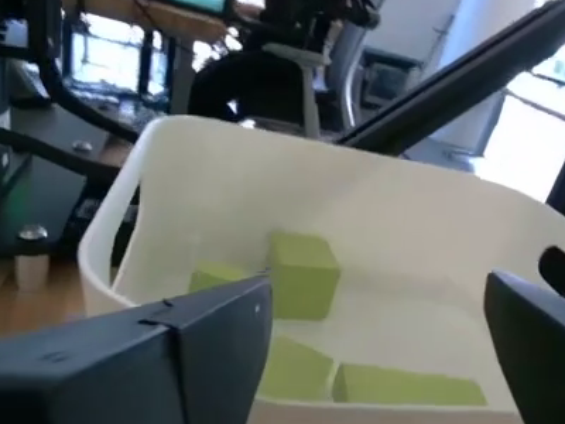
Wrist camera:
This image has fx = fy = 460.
- Euclidean the point at <478, 293>–the point at <109, 23> (inches): 58.8
- range the white tray located at <348, 168> to the point at <403, 184> (inches): 1.2
- spatial distance the point at <438, 318> to the point at <44, 21> (inches): 9.2
- the white tray located at <348, 168> z-depth (inches): 9.2
- distance from camera to the point at <483, 67> (inches): 8.9
- more distant of the point at <438, 318> / the point at <109, 23>: point at <109, 23>
